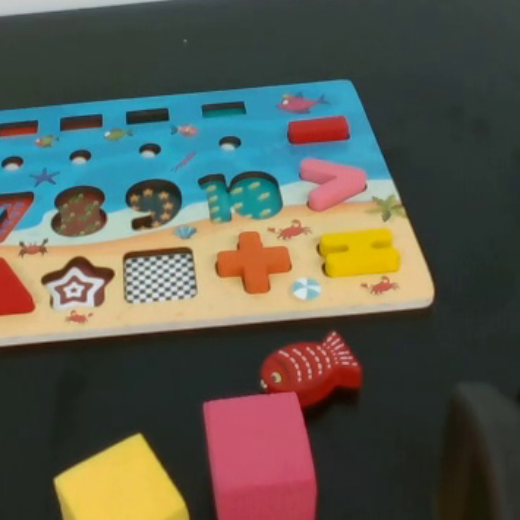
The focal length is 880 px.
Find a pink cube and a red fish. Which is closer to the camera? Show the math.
Pink cube: pixel (260, 466), depth ≈ 33.6 cm
Red fish: pixel (312, 369), depth ≈ 40.4 cm
Comparison: 33.6 < 40.4
Answer: pink cube
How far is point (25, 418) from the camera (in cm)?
40.4
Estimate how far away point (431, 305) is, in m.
0.438
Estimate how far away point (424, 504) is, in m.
0.363
